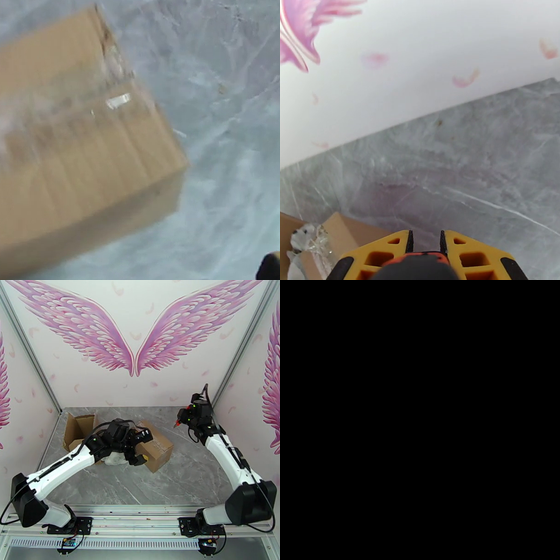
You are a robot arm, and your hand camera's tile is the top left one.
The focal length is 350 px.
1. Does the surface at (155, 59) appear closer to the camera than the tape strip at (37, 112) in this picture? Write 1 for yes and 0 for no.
0
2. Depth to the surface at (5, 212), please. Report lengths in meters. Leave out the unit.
0.186
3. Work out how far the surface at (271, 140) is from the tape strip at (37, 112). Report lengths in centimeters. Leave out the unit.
25.6
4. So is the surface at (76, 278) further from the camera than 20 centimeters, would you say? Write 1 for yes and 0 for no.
1
